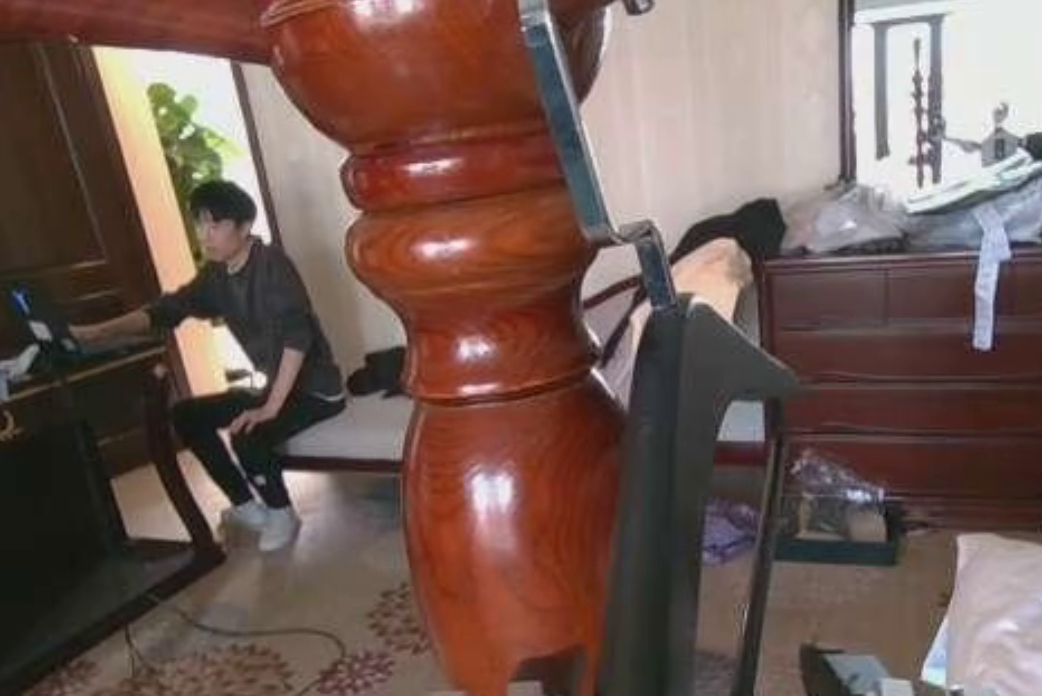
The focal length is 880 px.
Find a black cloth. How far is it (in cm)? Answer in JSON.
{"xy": [262, 303], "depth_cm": 311.7}
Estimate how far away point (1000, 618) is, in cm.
123.5
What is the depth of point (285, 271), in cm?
316.2
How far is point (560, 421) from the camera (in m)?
0.259
